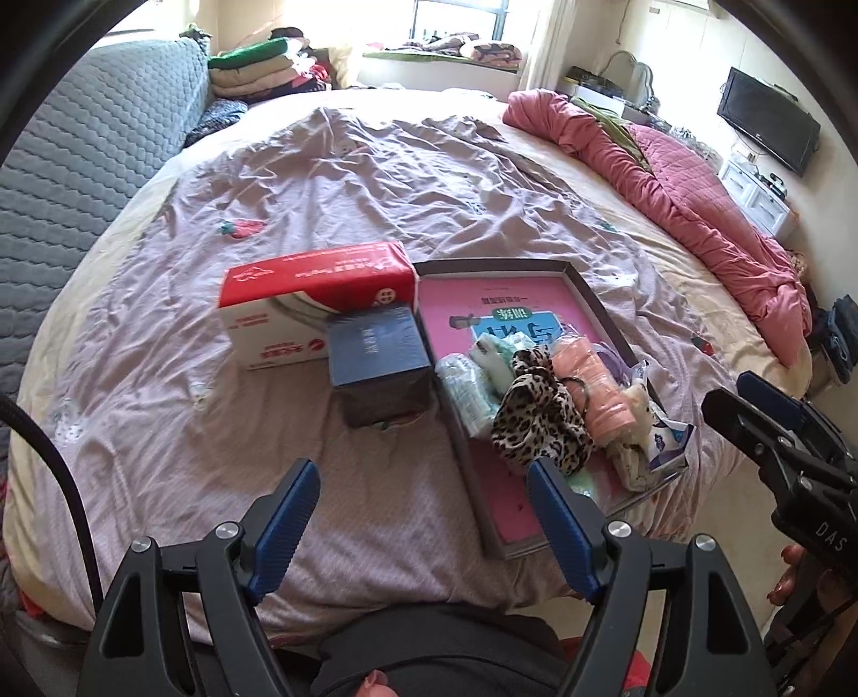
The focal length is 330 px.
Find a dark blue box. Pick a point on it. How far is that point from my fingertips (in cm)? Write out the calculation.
Where the fingertips would meet: pixel (425, 460), depth ≈ 13.1 cm
Dark blue box: pixel (378, 365), depth ≈ 24.3 cm
Ahead = object depth - fingertip depth = 24.3 - 13.1 = 11.2 cm
Right of the fingertips ≈ -3.5 cm
Down from the fingertips ≈ -4.2 cm
Total distance = √(ahead² + right² + down²) = √(11.2² + (-3.5)² + (-4.2)²) = 12.5 cm
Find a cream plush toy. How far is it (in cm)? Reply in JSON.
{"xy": [636, 434], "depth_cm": 23.8}
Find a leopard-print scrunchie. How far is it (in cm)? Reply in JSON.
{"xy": [537, 419], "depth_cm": 21.7}
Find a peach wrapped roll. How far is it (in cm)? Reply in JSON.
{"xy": [596, 386], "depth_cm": 23.8}
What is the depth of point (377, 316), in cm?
27.2
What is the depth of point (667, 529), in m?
0.28
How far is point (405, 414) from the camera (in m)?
0.29
